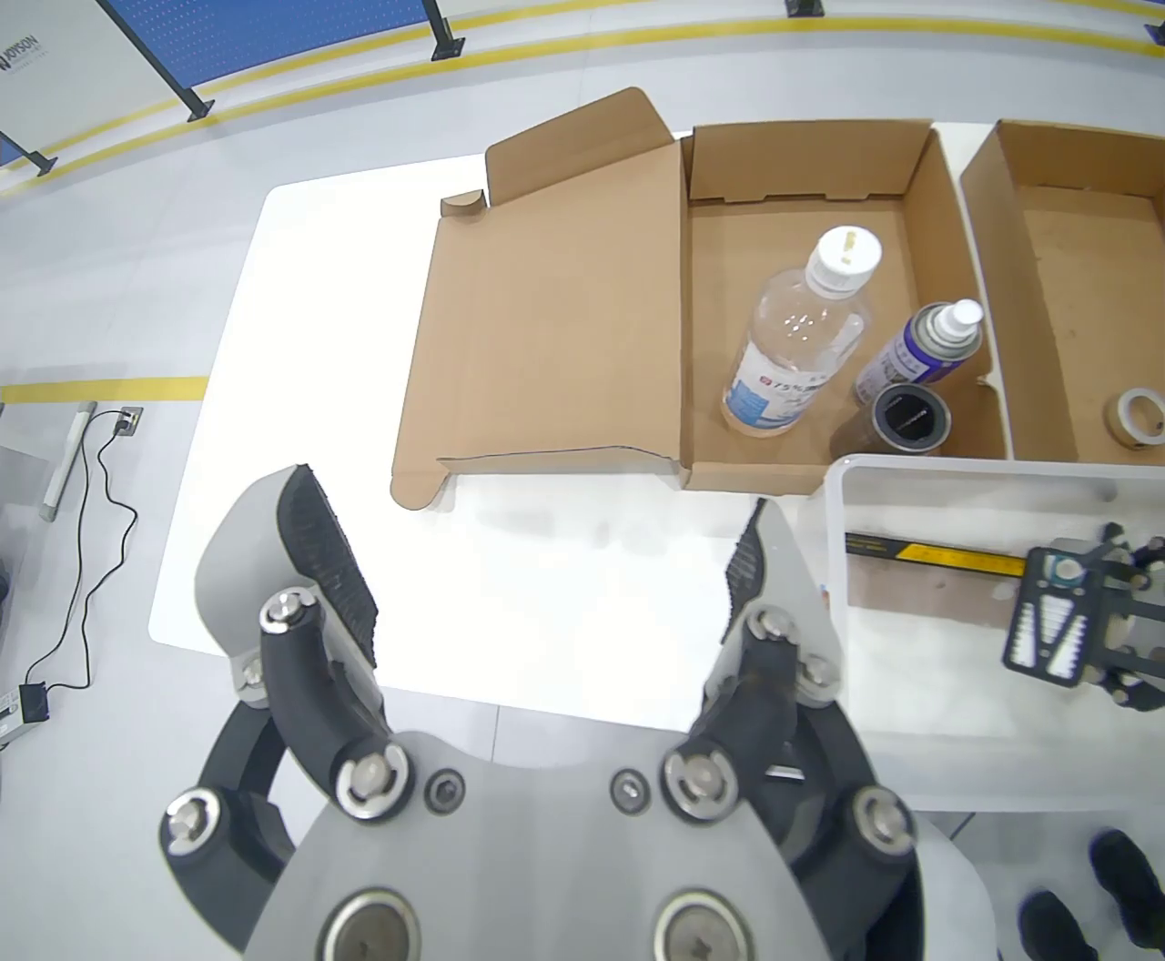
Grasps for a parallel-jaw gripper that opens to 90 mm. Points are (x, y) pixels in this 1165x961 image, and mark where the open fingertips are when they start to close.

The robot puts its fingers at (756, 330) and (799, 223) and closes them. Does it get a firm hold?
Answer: No

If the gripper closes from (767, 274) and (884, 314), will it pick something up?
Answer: Yes

